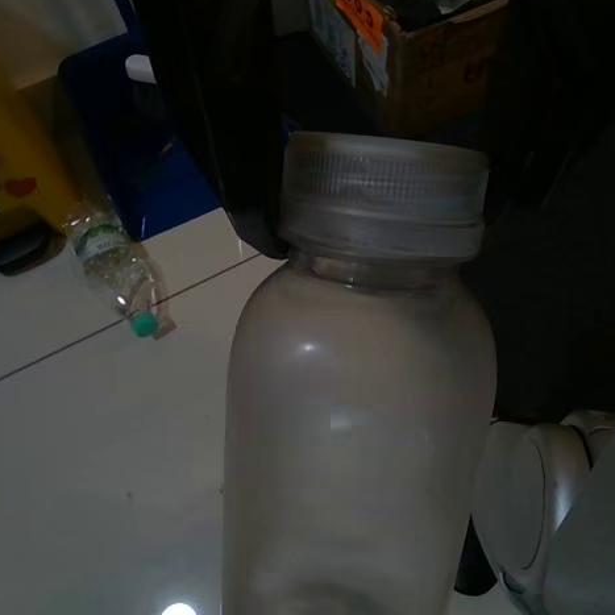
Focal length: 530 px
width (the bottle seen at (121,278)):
6.3 centimeters
